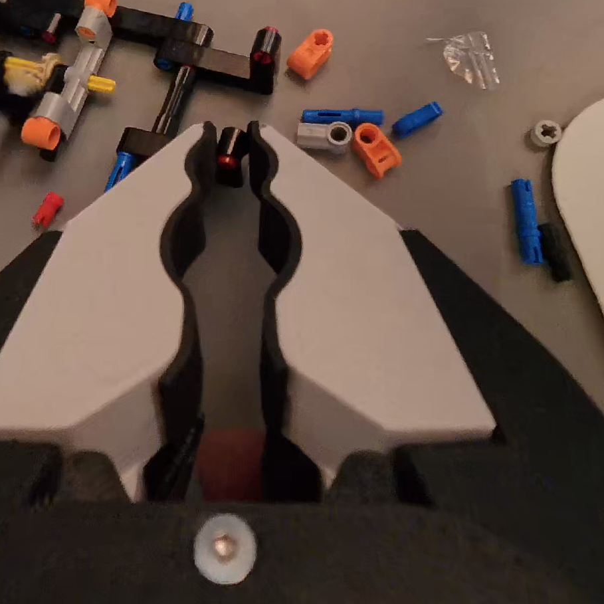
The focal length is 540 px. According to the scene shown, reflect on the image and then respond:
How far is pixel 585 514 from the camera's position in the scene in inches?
2.64

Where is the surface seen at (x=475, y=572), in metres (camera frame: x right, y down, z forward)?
(0.015, 0.023, 0.058)

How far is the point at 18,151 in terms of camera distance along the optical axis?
153 mm

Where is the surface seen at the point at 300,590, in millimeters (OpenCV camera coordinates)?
(-1, 24, 54)

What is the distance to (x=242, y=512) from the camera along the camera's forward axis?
58mm

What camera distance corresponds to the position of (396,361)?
0.255 feet

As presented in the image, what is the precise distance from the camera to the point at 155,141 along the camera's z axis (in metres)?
0.148

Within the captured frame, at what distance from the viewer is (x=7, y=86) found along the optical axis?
14.6 cm

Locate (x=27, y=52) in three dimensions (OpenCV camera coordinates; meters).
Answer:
(-0.093, -0.084, 0.155)

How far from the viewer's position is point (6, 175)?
153mm

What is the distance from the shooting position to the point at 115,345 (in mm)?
74

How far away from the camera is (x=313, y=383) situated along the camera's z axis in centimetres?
7.4
